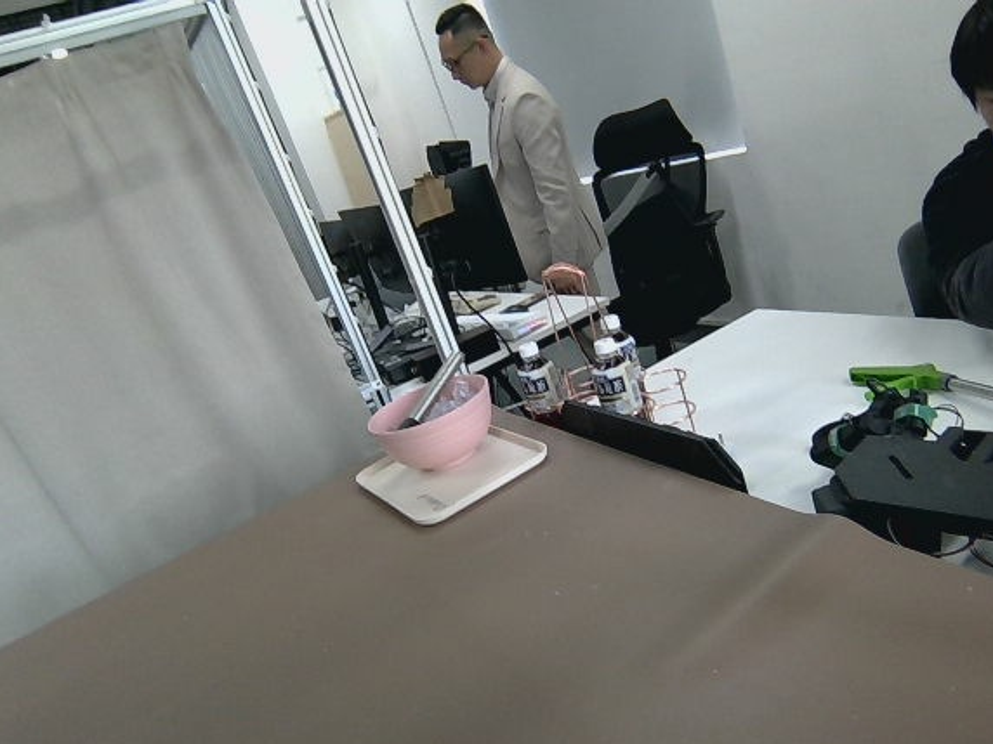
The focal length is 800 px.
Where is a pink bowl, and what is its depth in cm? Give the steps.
Location: (440, 443)
Edge pixels: (380, 445), (489, 410)
Size in pixels = √((489 - 380)² + (445 - 410)²) = 114 px
Actual size ≈ 17.1 cm
Distance = focal length × actual size / size in pixels = 800 × 17.1 / 114 = 120.0 cm
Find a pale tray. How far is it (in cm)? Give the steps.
Location: (427, 495)
Edge pixels: (381, 499), (546, 450)
Size in pixels = √((546 - 381)² + (499 - 450)²) = 172 px
Actual size ≈ 25.9 cm
Distance = focal length × actual size / size in pixels = 800 × 25.9 / 172 = 120.5 cm
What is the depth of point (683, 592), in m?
0.756
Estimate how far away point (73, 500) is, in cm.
171.4
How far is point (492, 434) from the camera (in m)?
1.283
